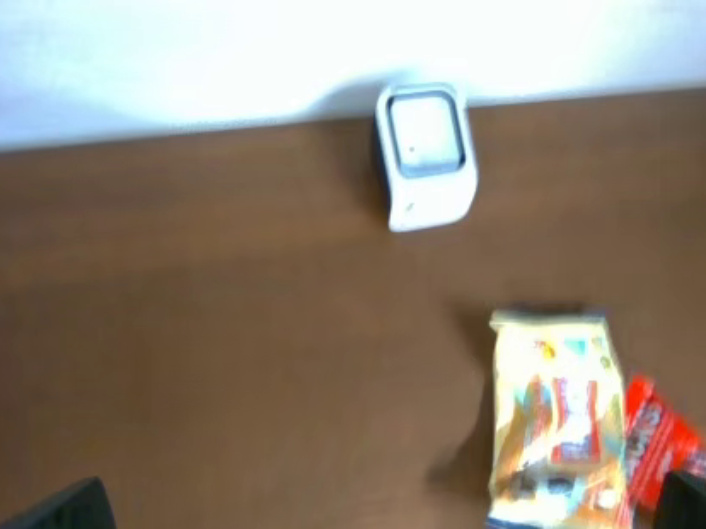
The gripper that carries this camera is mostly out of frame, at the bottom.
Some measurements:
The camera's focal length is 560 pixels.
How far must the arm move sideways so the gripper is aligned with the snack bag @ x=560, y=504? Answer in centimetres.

right: 14.3

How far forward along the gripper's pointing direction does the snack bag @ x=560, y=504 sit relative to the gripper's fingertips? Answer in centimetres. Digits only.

27.1

